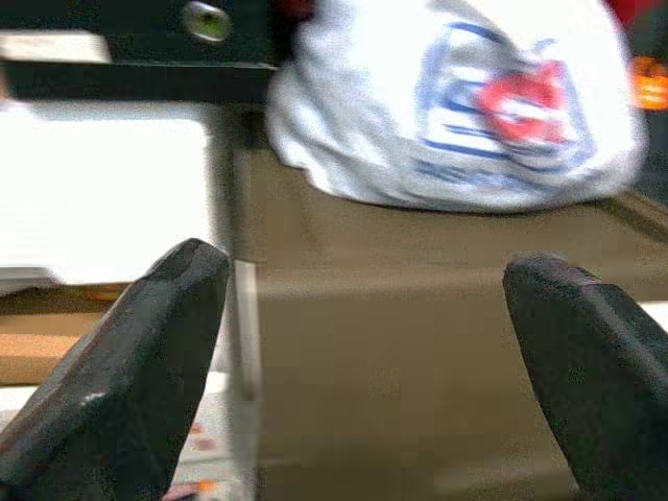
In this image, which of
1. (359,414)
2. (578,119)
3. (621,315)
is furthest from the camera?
(578,119)

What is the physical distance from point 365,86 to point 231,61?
11.1 centimetres

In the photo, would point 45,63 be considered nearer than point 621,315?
No

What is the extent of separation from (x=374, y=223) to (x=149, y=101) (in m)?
0.21

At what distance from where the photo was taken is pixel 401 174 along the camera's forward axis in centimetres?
34.0

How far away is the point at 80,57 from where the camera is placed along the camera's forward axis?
0.32m

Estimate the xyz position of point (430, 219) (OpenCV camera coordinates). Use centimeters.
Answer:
(8.2, -2.4, 35.7)

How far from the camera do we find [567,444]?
0.08m

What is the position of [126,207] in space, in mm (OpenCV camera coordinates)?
(-187, -38, 386)

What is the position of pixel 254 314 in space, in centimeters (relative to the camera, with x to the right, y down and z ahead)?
(-4.6, 3.8, 24.6)

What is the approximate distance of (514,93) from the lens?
1.037 feet

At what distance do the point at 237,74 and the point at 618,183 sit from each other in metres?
0.36

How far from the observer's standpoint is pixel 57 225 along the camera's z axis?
383 mm

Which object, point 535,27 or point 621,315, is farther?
point 535,27

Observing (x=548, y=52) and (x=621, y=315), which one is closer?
(x=621, y=315)

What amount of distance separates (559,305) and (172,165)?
1.175 ft

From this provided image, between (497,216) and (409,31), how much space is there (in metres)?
0.17

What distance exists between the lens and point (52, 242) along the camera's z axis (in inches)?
15.38

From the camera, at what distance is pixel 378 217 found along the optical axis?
1.147ft

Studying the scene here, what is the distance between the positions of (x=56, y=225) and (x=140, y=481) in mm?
392

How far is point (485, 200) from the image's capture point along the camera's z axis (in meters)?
0.36

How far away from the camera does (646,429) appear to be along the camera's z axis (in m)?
0.06

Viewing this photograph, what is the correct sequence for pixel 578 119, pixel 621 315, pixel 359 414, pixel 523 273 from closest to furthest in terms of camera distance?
pixel 621 315, pixel 523 273, pixel 359 414, pixel 578 119
